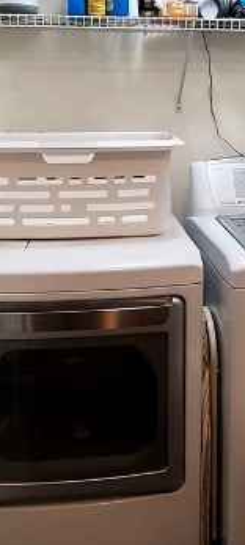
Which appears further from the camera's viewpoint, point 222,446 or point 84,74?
point 84,74

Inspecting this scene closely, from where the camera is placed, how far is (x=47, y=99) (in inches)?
86.5

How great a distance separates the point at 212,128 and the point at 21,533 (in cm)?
143

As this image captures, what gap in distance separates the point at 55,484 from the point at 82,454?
9cm

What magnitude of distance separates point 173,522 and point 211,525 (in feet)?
0.55

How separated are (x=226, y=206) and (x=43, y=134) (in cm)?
66

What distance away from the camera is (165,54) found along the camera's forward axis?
7.12 feet

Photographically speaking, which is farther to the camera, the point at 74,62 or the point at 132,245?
the point at 74,62

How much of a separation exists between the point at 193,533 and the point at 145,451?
0.27m

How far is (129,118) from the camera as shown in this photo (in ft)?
7.32

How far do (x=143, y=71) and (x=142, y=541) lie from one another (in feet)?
4.88

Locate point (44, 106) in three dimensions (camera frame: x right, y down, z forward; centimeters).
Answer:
(-28, -60, 220)

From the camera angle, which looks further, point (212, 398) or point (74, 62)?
point (74, 62)

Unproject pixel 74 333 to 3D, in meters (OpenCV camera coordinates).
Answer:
(-0.12, 0.14, 1.59)

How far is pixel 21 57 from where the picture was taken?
2155 millimetres

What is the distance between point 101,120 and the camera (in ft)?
7.32

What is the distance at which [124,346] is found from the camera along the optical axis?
5.36 ft

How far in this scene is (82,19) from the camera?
72.7 inches

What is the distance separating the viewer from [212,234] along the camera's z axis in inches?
70.9

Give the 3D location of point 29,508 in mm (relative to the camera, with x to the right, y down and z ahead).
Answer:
(-231, 583, 1695)

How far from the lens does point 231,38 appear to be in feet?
7.13
